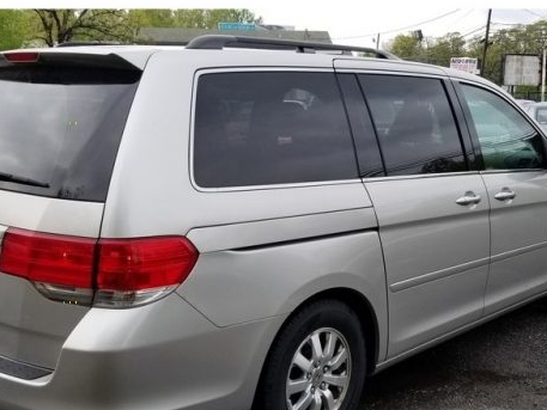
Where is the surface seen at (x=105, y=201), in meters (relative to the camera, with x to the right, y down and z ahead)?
(-0.61, -0.01, 2.72)

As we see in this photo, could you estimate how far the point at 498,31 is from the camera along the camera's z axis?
256ft

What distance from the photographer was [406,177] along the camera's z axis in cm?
388

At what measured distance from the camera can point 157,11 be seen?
6328 centimetres

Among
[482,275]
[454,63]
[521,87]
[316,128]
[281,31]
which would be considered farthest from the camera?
[521,87]

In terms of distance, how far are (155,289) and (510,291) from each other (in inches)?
111

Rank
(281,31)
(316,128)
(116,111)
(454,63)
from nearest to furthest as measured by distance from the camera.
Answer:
(116,111)
(316,128)
(281,31)
(454,63)

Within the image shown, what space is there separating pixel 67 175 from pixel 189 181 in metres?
0.46

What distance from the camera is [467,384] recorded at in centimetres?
434

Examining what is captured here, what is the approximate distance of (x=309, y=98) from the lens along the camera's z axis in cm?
356

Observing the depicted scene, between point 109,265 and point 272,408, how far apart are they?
39.6 inches

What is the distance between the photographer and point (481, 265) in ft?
14.3

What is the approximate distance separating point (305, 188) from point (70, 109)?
106cm

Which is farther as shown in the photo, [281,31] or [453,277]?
[281,31]

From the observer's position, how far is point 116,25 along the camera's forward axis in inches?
1735

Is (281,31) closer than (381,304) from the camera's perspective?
No

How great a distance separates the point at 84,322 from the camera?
2699 millimetres

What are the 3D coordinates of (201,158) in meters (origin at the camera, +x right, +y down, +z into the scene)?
(-0.29, -0.19, 2.98)

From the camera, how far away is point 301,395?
3343 mm

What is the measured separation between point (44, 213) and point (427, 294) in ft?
6.91

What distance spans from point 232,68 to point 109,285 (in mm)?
1139

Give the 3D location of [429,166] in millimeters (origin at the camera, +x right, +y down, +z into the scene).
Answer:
(870, -214, 4078)

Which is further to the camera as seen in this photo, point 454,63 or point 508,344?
point 454,63
